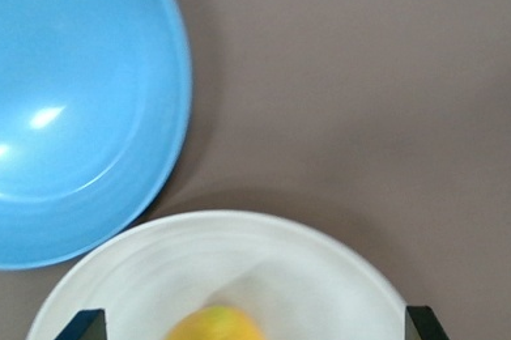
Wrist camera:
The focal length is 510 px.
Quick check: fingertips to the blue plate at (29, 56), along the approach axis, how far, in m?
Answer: 0.108 metres
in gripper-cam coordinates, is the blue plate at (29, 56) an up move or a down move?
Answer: Up
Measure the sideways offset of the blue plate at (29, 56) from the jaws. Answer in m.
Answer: 0.123 metres to the left
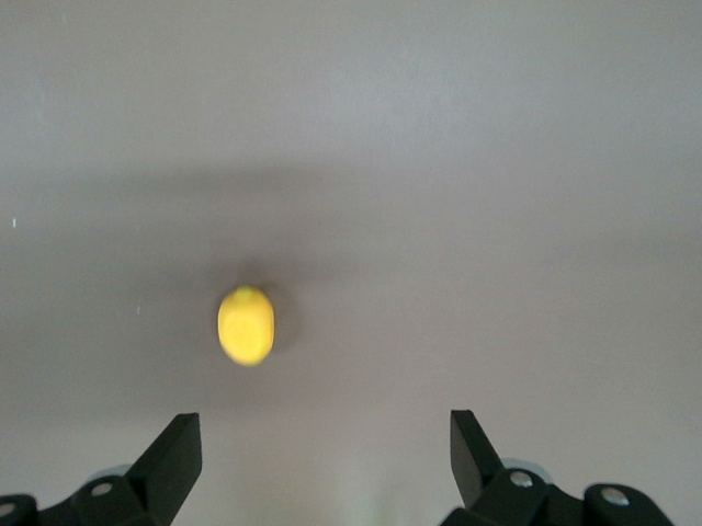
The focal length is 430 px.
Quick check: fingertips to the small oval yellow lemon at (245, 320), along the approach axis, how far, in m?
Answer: 0.287 metres
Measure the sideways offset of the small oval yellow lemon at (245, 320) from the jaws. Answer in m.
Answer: 0.102 metres to the left
